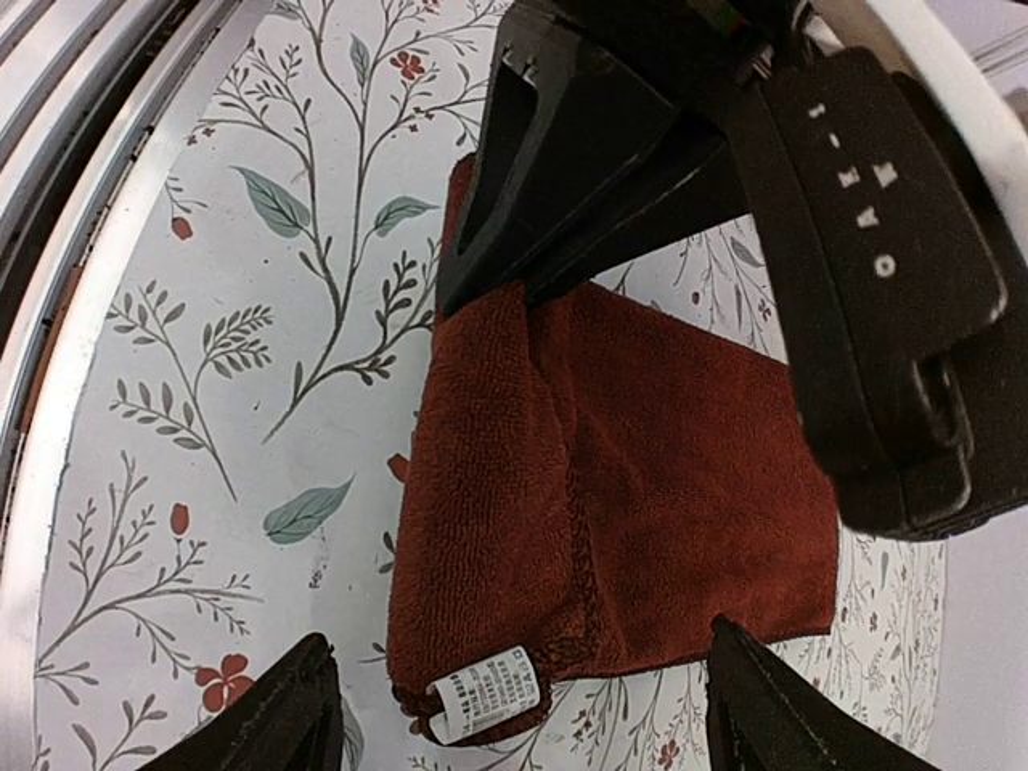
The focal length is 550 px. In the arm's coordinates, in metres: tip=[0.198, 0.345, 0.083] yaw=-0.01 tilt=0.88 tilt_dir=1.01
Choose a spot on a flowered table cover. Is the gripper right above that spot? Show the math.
Flowered table cover: at (233, 489)
Where the gripper would land: (473, 643)
Error right in the picture ≈ -0.048 m
Error up in the picture ≈ 0.035 m
Picture right, in the arm's axes = (cos(yaw), sin(yaw)) = (cos(-0.01), sin(-0.01)) = (1.000, -0.010)
Picture up, in the arm's axes = (-sin(yaw), cos(yaw)) = (0.010, 1.000)
Move = error right · picture right + error up · picture up = -0.048 · (1.000, -0.010) + 0.035 · (0.010, 1.000) = (-0.048, 0.035) m
New position = tip + move = (0.198, 0.345) + (-0.048, 0.035) = (0.150, 0.380) m
Distance to move = √((-0.048)² + 0.035²) = 0.059 m
Lined up (within 0.02 m)? 0.059 ≥ 0.02, so no
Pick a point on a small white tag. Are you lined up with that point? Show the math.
Small white tag: at (490, 691)
Where the gripper would land: (473, 643)
Error right in the picture ≈ 0.003 m
Error up in the picture ≈ -0.012 m
Picture right, in the arm's axes = (cos(yaw), sin(yaw)) = (cos(-0.01), sin(-0.01)) = (1.000, -0.010)
Picture up, in the arm's axes = (-sin(yaw), cos(yaw)) = (0.010, 1.000)
Move = error right · picture right + error up · picture up = 0.003 · (1.000, -0.010) + (-0.012) · (0.010, 1.000) = (0.003, -0.012) m
New position = tip + move = (0.198, 0.345) + (0.003, -0.012) = (0.201, 0.333) m
Distance to move = √(0.003² + (-0.012)²) = 0.012 m
Lined up (within 0.02 m)? 0.012 < 0.02, so yes
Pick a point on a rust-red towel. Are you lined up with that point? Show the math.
Rust-red towel: at (615, 482)
Where the gripper would land: (473, 643)
Error right in the picture ≈ 0.081 m
Error up in the picture ≈ 0.042 m
Picture right, in the arm's axes = (cos(yaw), sin(yaw)) = (cos(-0.01), sin(-0.01)) = (1.000, -0.010)
Picture up, in the arm's axes = (-sin(yaw), cos(yaw)) = (0.010, 1.000)
Move = error right · picture right + error up · picture up = 0.081 · (1.000, -0.010) + 0.042 · (0.010, 1.000) = (0.081, 0.041) m
New position = tip + move = (0.198, 0.345) + (0.081, 0.041) = (0.279, 0.386) m
Distance to move = √(0.081² + 0.041²) = 0.091 m
Lined up (within 0.02 m)? 0.091 ≥ 0.02, so no
